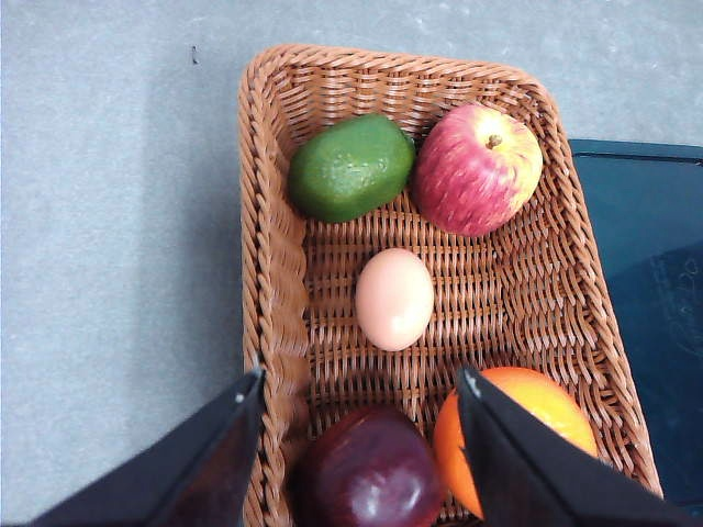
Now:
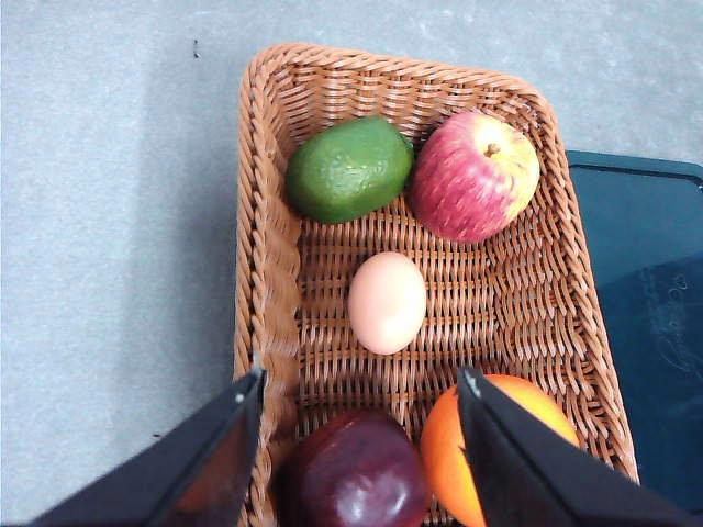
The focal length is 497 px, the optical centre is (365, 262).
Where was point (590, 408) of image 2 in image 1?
[603, 398]
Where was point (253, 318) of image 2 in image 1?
[260, 320]
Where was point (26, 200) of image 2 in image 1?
[34, 212]
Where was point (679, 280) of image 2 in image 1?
[689, 265]
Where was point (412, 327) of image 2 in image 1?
[420, 323]
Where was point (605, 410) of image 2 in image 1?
[618, 398]
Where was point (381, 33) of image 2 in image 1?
[378, 30]
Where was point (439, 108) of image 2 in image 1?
[439, 102]
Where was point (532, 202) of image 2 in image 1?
[536, 192]
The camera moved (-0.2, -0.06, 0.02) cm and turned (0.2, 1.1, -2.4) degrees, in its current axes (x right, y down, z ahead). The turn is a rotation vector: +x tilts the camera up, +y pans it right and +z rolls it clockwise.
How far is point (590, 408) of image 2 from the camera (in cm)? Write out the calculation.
Match in image 1: (603, 398)
Lens distortion: small
With the camera's turn undone = (603, 398) rotated by (-0.2, -1.1, 2.4) degrees = (586, 408)
Disparity in x = 586 - 590 = -4 px, too small to triangulate
Depth ≈ 27.1 cm
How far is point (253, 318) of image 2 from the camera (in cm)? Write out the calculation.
Match in image 1: (260, 320)
Lens distortion: small
With the camera's turn undone = (260, 320) rotated by (-0.2, -1.1, 2.4) degrees = (248, 317)
Disparity in x = 248 - 253 = -5 px, too small to triangulate
Depth ≈ 22.9 cm
